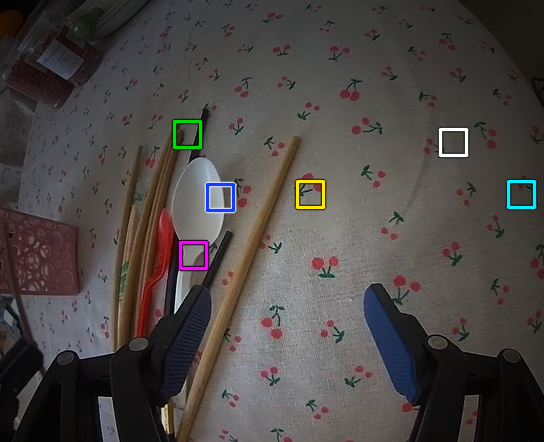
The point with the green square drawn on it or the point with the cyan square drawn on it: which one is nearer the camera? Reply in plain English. In this photo, of the point with the green square drawn on it and the point with the cyan square drawn on it, the one closer to the camera is the point with the cyan square drawn on it.
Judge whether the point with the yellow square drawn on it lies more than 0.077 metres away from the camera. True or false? true
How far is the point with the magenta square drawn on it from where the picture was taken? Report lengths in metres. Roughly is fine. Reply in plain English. In camera coordinates, the point with the magenta square drawn on it has a depth of 0.16 metres.
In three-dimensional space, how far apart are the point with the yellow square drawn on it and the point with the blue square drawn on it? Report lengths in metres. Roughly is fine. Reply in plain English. The distance of the point with the yellow square drawn on it from the point with the blue square drawn on it is about 0.05 metres.
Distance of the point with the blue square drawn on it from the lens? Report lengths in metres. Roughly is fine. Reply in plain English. The estimated depth of the point with the blue square drawn on it from the camera is 0.15 metres.
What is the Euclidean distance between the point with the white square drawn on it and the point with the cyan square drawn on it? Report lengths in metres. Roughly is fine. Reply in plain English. The point with the cyan square drawn on it lies at a distance from the point with the white square drawn on it of about 0.05 metres.
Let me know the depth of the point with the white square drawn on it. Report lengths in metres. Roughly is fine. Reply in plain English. The distance from the camera to the point with the white square drawn on it comes out to 0.12 metres.
